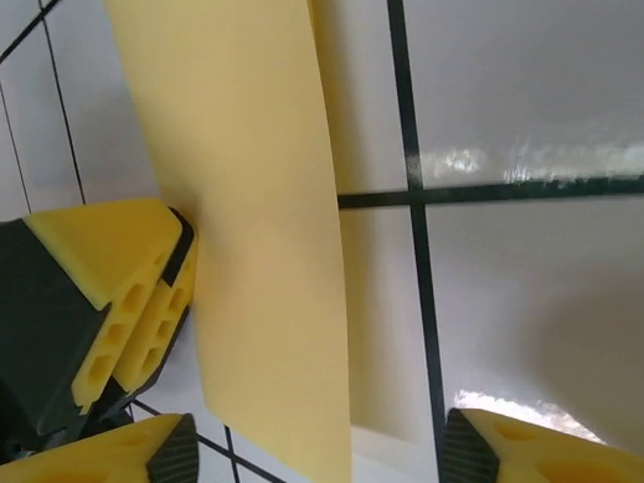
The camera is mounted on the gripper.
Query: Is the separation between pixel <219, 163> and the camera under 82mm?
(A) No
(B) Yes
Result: A
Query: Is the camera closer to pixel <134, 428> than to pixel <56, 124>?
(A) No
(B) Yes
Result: B
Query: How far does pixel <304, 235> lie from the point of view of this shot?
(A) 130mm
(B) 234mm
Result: A
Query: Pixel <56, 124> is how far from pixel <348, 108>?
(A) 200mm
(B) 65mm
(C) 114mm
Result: A
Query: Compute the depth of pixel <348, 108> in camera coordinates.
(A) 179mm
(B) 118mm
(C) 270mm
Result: B
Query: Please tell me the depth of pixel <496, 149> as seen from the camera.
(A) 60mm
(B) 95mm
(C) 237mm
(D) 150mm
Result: B
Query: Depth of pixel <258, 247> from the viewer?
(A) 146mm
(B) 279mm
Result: A
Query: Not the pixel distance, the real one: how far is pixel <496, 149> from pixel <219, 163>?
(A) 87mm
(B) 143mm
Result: A
